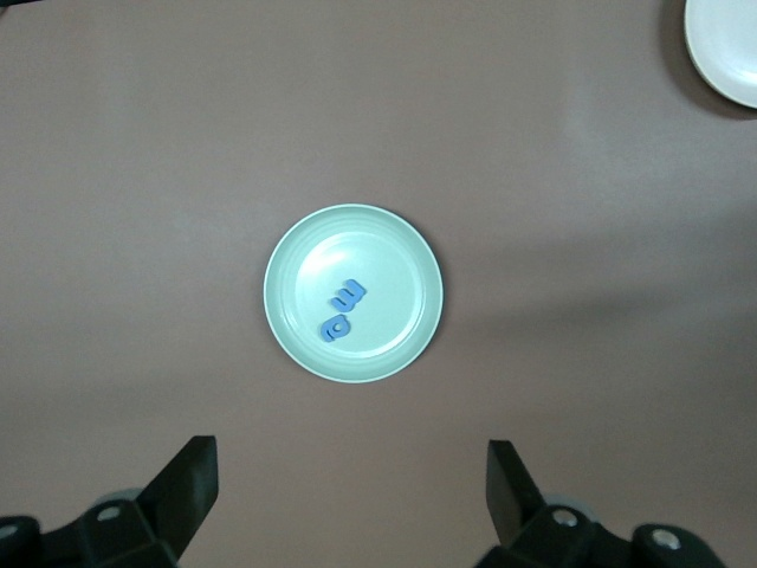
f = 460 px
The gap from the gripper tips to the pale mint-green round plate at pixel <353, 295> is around 0.367 metres.
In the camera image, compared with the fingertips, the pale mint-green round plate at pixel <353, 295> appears higher.
